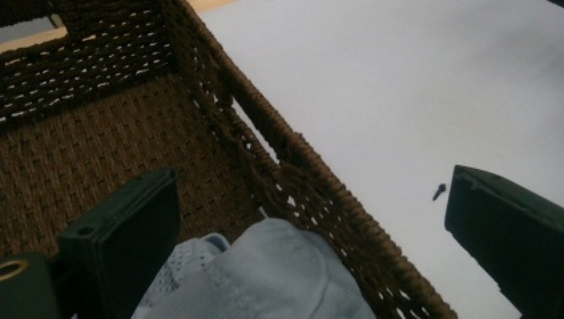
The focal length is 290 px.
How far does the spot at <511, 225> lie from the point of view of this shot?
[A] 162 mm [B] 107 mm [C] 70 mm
[C] 70 mm
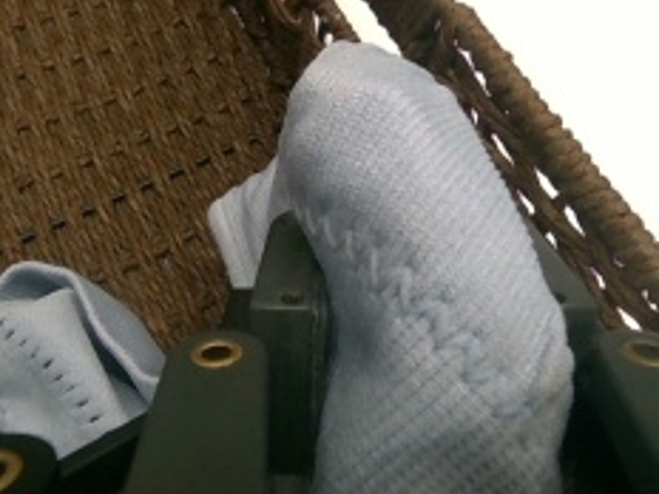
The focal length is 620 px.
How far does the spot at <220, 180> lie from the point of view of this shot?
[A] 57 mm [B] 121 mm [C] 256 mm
[C] 256 mm
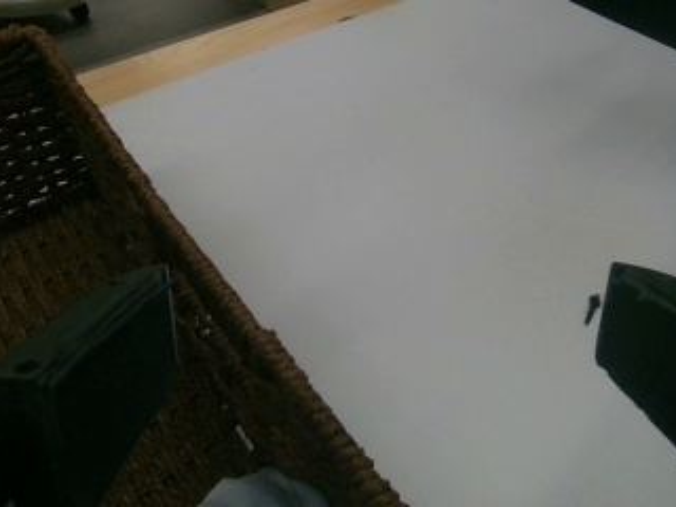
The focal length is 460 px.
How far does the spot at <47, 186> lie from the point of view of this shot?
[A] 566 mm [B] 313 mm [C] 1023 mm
[B] 313 mm
